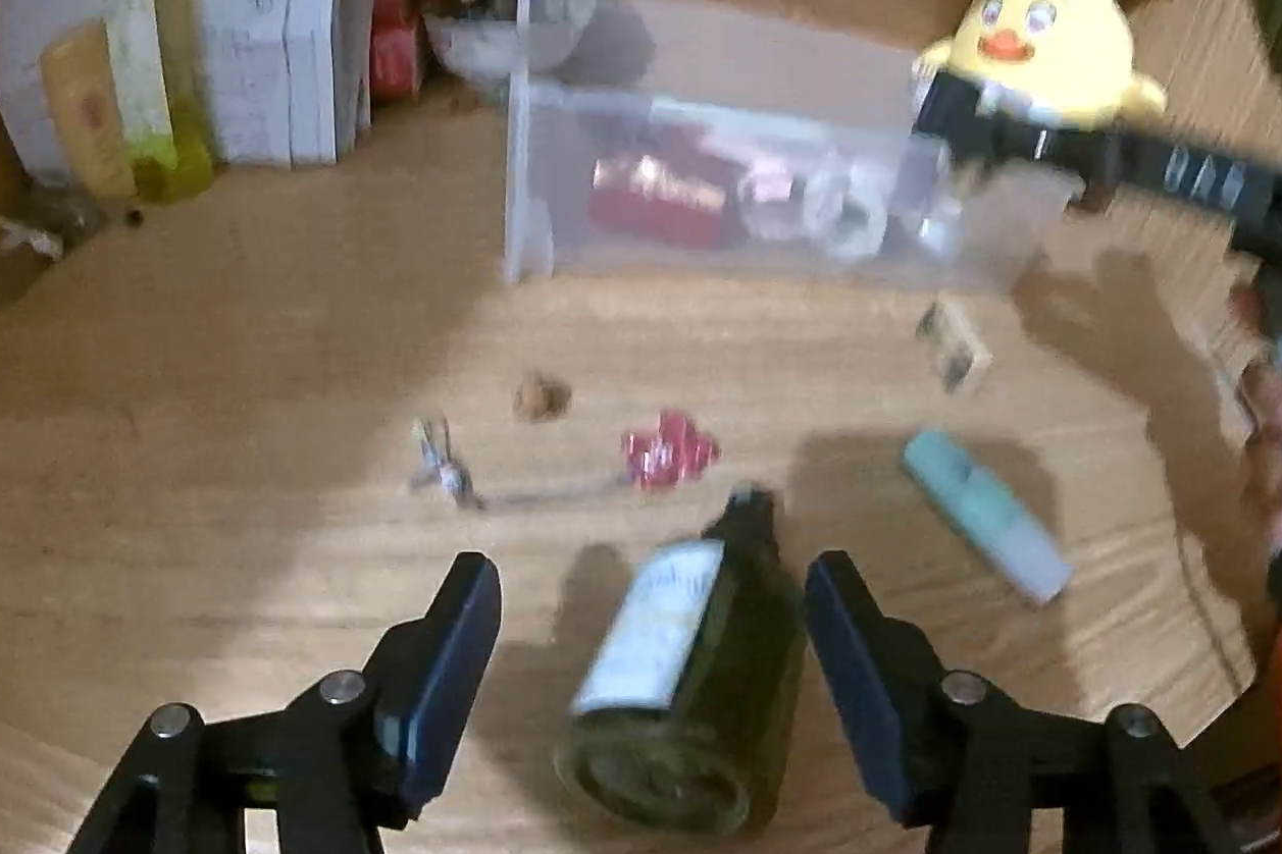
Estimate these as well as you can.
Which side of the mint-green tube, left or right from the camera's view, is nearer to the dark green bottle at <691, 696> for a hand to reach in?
Left.
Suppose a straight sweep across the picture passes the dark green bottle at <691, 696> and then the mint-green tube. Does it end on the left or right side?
Right.
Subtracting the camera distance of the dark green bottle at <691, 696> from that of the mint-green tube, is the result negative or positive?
Positive.
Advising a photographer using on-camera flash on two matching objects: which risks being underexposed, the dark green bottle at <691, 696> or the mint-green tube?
The mint-green tube.
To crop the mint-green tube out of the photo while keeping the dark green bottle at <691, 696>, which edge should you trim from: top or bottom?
Top.
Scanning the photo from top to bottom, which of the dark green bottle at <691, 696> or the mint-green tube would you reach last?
The dark green bottle.
